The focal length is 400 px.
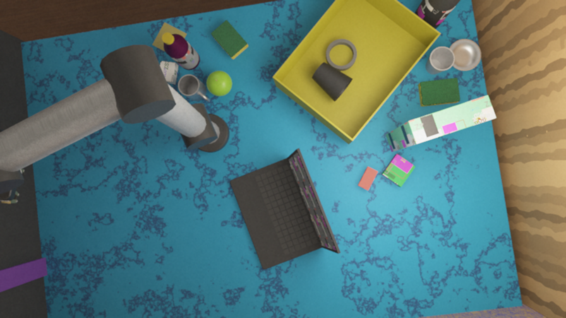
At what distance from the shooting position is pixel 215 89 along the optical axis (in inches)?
49.16

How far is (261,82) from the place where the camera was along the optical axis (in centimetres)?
130.6

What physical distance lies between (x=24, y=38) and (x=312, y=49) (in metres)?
1.869

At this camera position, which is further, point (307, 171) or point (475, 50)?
point (475, 50)

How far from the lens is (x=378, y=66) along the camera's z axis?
1279 millimetres

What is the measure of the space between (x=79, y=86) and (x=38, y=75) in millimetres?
153

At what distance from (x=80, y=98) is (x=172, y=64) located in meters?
0.661

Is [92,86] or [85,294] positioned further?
[85,294]

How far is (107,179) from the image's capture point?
4.349 ft

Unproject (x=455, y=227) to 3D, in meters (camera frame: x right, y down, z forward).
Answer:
(0.534, 0.212, 1.240)

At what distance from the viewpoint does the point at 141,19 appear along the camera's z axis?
2.233 m

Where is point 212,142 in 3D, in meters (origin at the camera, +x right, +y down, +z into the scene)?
(-0.223, -0.051, 1.271)

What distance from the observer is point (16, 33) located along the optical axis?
228.1 centimetres

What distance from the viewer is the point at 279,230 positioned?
1265 mm

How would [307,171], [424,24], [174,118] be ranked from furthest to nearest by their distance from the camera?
[424,24] → [307,171] → [174,118]

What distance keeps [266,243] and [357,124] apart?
0.473 meters

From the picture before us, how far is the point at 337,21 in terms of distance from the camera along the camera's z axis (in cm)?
129.6
